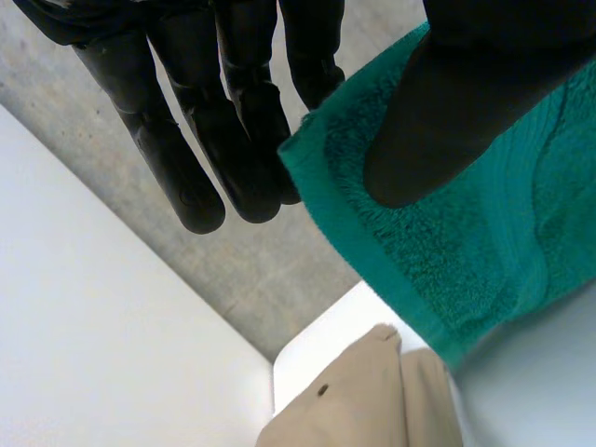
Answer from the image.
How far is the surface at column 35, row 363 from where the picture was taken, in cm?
Looks like 36.1 cm.

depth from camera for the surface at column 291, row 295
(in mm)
About 741 mm.

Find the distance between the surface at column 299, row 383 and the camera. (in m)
The surface at column 299, row 383 sits about 0.612 m away.

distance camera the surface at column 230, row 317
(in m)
Around 0.738 m.

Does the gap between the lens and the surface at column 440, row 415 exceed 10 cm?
yes

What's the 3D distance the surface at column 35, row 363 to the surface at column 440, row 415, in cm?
Best guess: 39.6 cm.

